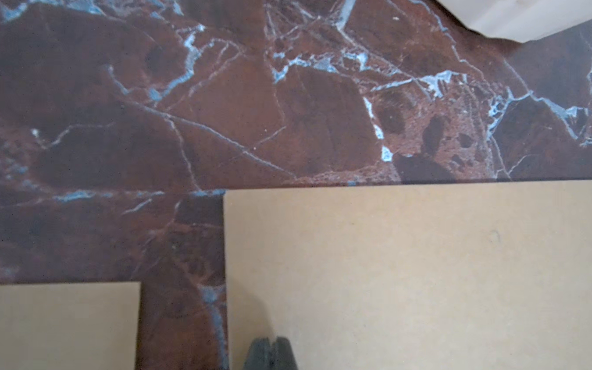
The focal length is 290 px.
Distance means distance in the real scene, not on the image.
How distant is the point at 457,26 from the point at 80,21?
16.7 centimetres

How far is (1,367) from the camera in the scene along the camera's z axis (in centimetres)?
7.1

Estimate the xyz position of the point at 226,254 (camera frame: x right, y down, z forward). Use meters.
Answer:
(-0.024, 0.022, 0.099)

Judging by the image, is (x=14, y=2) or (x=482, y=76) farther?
(x=482, y=76)

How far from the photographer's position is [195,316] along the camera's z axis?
93 mm

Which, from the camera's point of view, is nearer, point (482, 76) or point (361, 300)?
point (361, 300)

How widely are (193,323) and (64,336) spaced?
36 mm

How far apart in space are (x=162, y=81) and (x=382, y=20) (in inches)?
4.01

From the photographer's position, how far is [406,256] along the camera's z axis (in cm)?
12.1

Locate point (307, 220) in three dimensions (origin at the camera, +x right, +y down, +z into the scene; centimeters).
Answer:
(0.4, 1.2, 11.0)

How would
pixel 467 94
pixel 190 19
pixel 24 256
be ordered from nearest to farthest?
1. pixel 24 256
2. pixel 190 19
3. pixel 467 94

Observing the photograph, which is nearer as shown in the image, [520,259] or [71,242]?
[71,242]

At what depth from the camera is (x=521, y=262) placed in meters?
0.142

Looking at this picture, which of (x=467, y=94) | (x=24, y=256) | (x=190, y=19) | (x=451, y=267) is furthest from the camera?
(x=467, y=94)

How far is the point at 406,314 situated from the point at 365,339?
0.019m

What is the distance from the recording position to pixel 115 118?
0.092m

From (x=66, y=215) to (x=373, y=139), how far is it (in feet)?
0.377

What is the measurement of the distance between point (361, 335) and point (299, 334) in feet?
0.077

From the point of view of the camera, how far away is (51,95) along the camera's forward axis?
8.6 centimetres

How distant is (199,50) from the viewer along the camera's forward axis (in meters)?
0.106

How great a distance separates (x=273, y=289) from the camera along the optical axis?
0.333ft

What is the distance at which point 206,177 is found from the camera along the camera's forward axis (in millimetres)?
101

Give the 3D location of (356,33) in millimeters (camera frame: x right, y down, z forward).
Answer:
(26, -63, 134)
